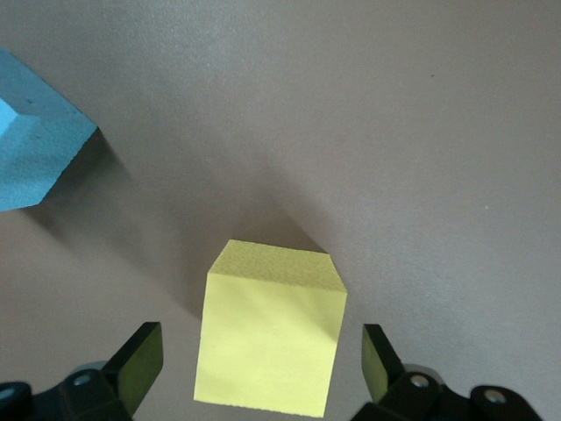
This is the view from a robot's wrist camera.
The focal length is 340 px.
- In standard pixel coordinates, does the yellow foam-like cube at (275,300) have a smaller x-coordinate than the light blue block at (44,131)?
= no
- Starting at the middle of the photo, does the path to the light blue block at (44,131) head away from or towards the right border?
= away from
- If the image is read out row by row starting from the top, is the light blue block at (44,131) reached before the yellow foam-like cube at (275,300)?
= yes
